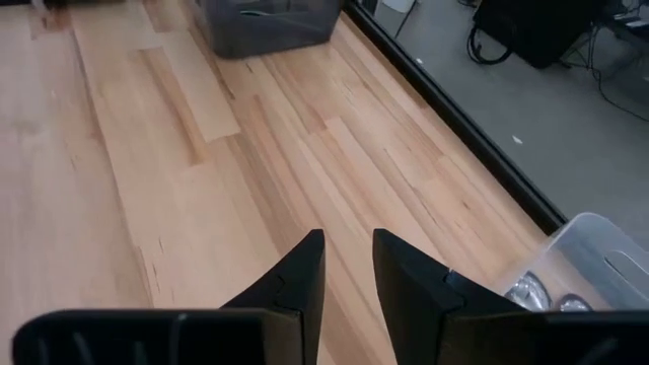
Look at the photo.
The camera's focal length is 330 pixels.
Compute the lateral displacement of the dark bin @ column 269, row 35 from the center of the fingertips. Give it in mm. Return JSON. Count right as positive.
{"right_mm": -82}

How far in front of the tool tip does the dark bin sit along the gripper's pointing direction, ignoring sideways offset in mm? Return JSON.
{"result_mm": 378}

